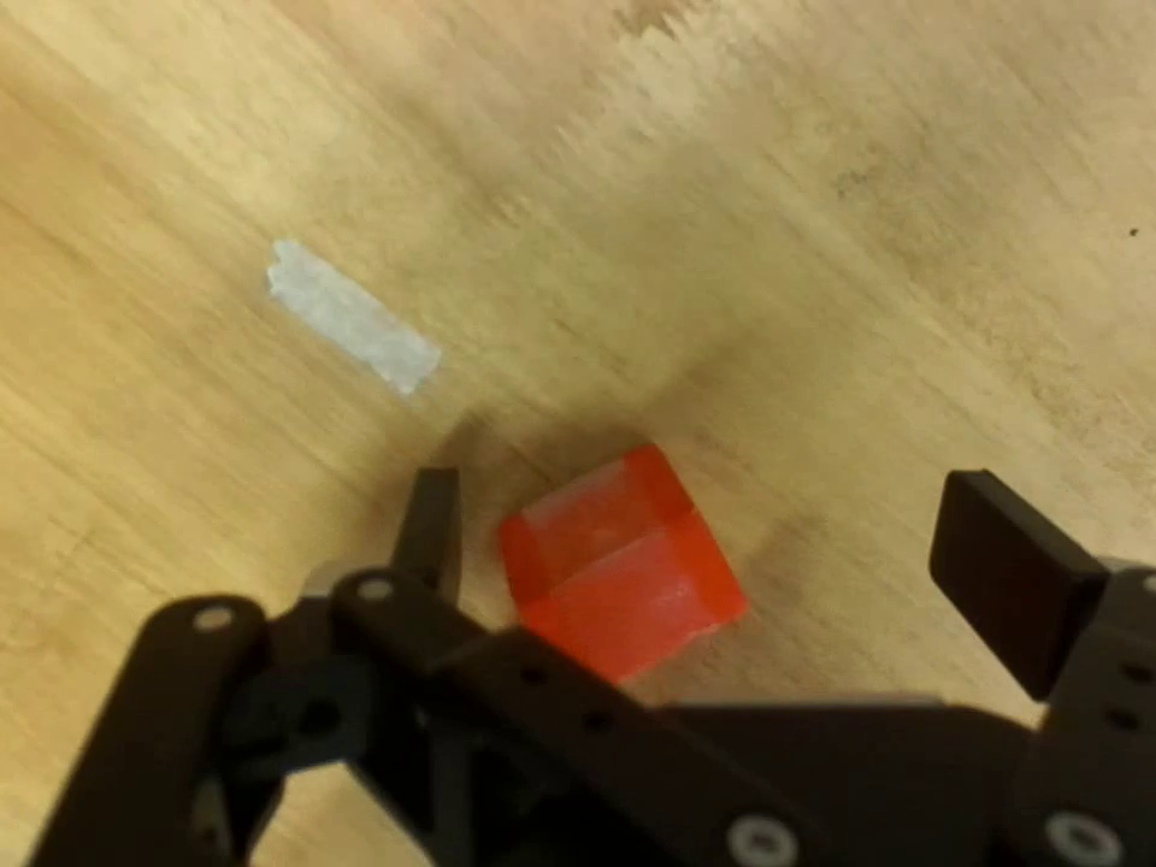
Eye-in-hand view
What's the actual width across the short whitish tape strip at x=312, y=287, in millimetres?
13
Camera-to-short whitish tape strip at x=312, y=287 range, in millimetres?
187
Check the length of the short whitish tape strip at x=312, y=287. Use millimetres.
39
